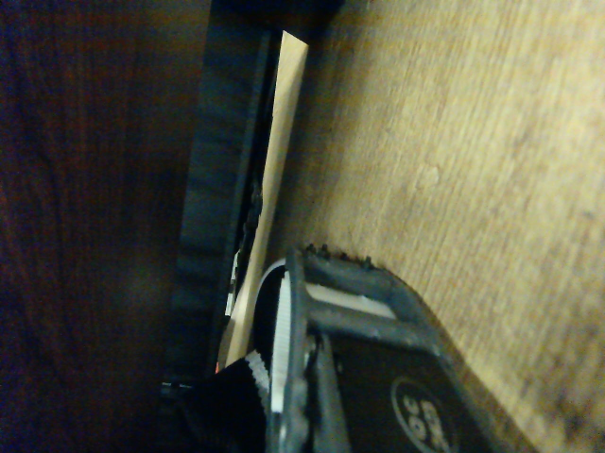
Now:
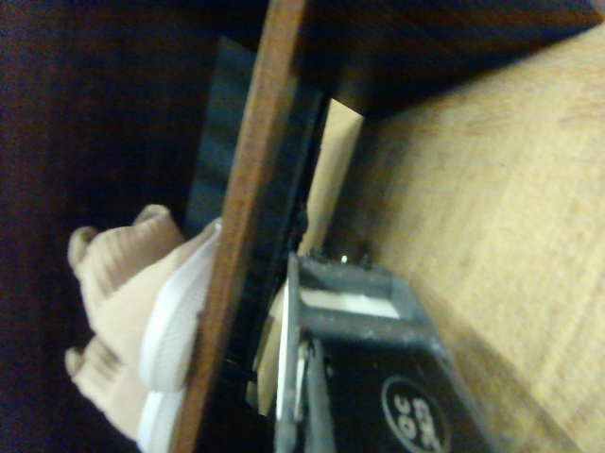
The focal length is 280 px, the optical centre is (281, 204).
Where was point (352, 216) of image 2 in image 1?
[297, 172]
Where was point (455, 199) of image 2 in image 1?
[464, 24]
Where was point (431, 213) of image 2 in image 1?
[413, 88]
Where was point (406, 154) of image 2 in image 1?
[359, 39]
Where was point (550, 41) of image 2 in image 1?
out of view
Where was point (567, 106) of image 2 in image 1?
out of view
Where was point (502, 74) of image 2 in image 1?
out of view
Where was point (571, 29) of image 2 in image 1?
out of view
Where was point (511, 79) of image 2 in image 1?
out of view
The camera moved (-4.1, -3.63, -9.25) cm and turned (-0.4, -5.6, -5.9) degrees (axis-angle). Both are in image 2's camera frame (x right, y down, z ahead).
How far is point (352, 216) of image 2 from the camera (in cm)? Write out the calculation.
Match in image 1: (297, 172)
Lens distortion: small
With the camera's turn undone = (297, 172) rotated by (0.4, 5.6, 5.9) degrees = (328, 173)
Shift in y = 173 - 216 = -43 px
Pixels from centre = 173 - 204 = -31 px
Depth = (focal length × move down - pixels from centre × move ahead) / shift = (280 × (-3.63) - (-31) × (-9.25)) / (-43) = (-1016.4 - 286.75) / (-43) = -1303.15 / (-43) = 30.3 cm
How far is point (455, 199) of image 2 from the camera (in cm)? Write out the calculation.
Match in image 1: (464, 24)
Lens distortion: small
With the camera's turn undone = (464, 24) rotated by (0.4, 5.6, 5.9) degrees = (527, 30)
Shift in y = 30 - 199 = -169 px
Pixels from centre = 30 - 204 = -174 px
Depth = (focal length × move down - pixels from centre × move ahead) / shift = (280 × (-3.63) - (-174) × (-9.25)) / (-169) = (-1016.4 - 1609.5) / (-169) = -2625.9 / (-169) = 15.5 cm
